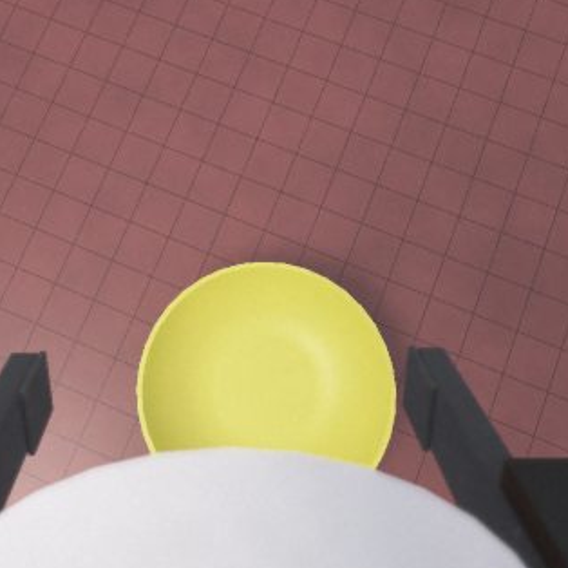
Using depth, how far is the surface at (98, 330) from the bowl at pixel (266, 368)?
11 centimeters.
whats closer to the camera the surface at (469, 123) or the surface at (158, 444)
The surface at (158, 444).
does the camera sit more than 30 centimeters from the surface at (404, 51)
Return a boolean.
True
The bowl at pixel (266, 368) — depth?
42 centimeters.
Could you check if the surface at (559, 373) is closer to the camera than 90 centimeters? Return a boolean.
True
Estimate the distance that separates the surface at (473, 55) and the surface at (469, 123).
5 centimeters.
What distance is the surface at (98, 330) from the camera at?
42 centimeters.
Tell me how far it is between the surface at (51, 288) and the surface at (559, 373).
34 centimeters.
